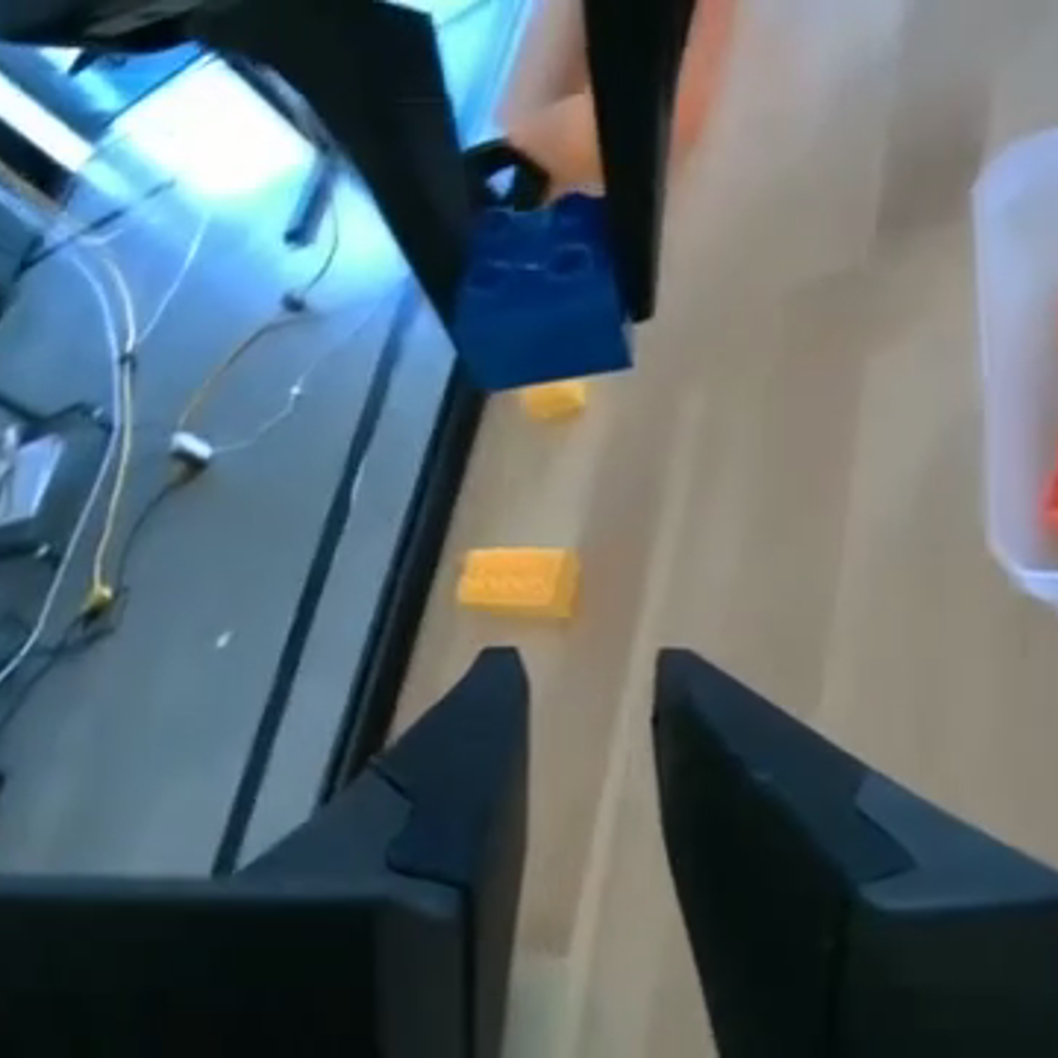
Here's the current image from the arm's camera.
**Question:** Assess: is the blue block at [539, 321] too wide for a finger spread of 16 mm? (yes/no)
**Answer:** Yes.

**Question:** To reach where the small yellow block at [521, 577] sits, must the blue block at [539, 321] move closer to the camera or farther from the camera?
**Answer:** Farther.

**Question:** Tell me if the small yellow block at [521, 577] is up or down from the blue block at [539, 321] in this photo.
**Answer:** Down.

